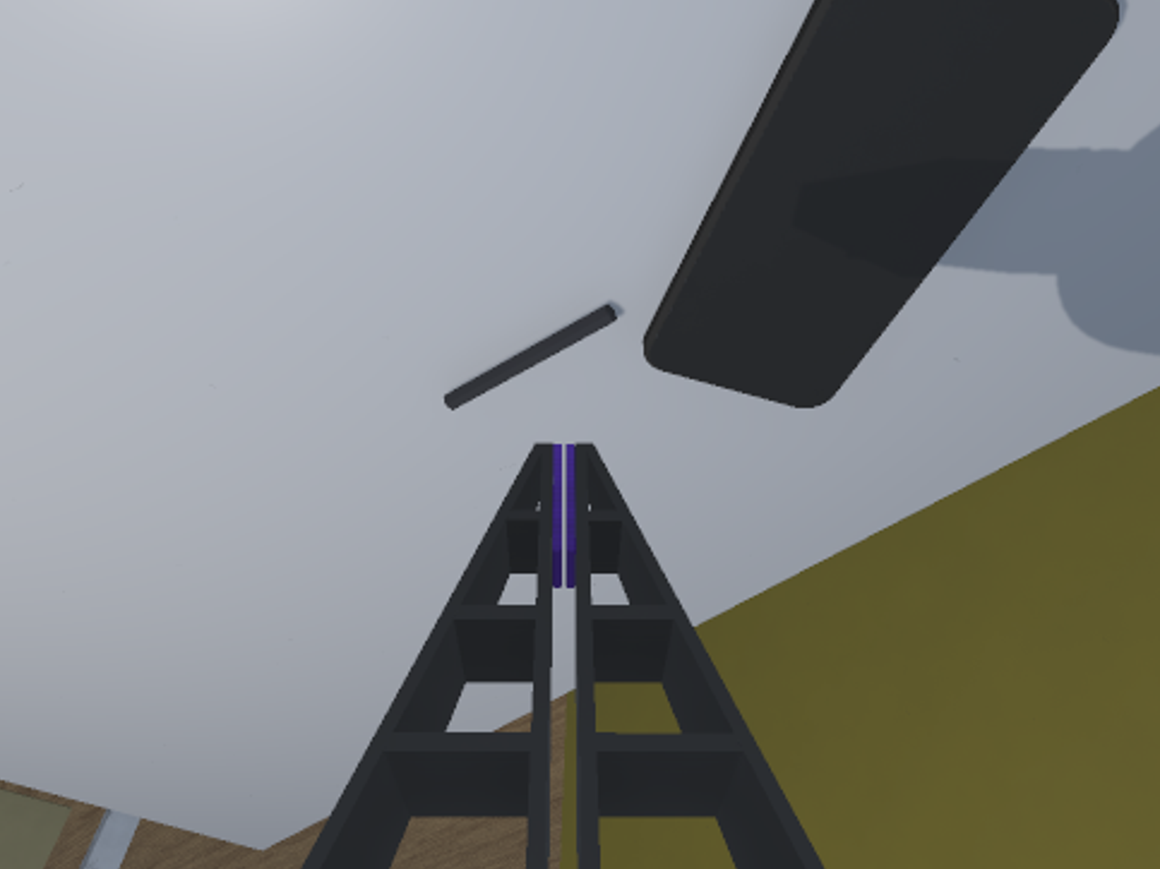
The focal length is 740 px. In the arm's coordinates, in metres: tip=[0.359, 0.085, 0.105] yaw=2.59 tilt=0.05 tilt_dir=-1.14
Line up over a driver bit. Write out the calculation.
Driver bit: pixel (531, 356)
Where the gripper would land: (579, 182)
Error right in the picture ≈ -0.016 m
Error up in the picture ≈ -0.064 m
Picture right, in the arm's axes = (cos(yaw), sin(yaw)) = (cos(2.59), sin(2.59)) = (-0.852, 0.524)
Picture up, in the arm's axes = (-sin(yaw), cos(yaw)) = (-0.524, -0.852)
Move = error right × picture right + error up × picture up = -0.016 × (-0.852, 0.524) + (-0.064) × (-0.524, -0.852) = (0.047, 0.046) m
New position = tip + move = (0.359, 0.085) + (0.047, 0.046) = (0.406, 0.131) m
Length of the move = √(0.047² + 0.046²) = 0.066 m
Lined up before the move (within 0.02 m)? 0.066 ≥ 0.02, so no
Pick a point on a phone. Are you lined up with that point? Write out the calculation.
Phone: pixel (873, 152)
Where the gripper would land: (579, 182)
Error right in the picture ≈ 0.079 m
Error up in the picture ≈ 0.015 m
Picture right, in the arm's axes = (cos(yaw), sin(yaw)) = (cos(2.59), sin(2.59)) = (-0.852, 0.524)
Picture up, in the arm's axes = (-sin(yaw), cos(yaw)) = (-0.524, -0.852)
Move = error right × picture right + error up × picture up = 0.079 × (-0.852, 0.524) + 0.015 × (-0.524, -0.852) = (-0.075, 0.029) m
New position = tip + move = (0.359, 0.085) + (-0.075, 0.029) = (0.284, 0.114) m
Length of the move = √((-0.075)² + 0.029²) = 0.080 m
Lined up (within 0.02 m)? 0.080 ≥ 0.02, so no
